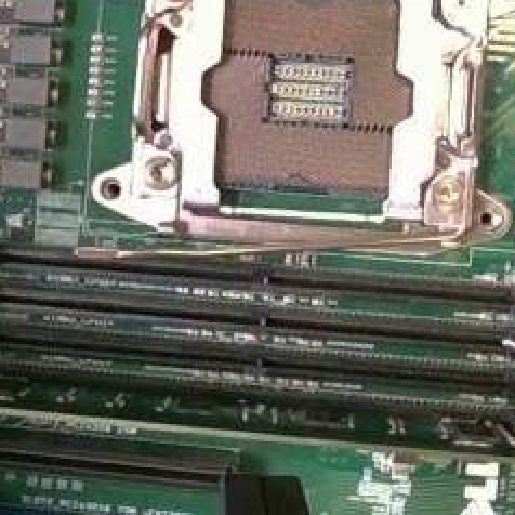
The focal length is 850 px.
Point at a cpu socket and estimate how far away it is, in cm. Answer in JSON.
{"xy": [308, 102], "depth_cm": 21.1}
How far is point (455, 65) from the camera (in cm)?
20.5
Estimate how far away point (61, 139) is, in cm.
21.8
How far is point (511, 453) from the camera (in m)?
0.18
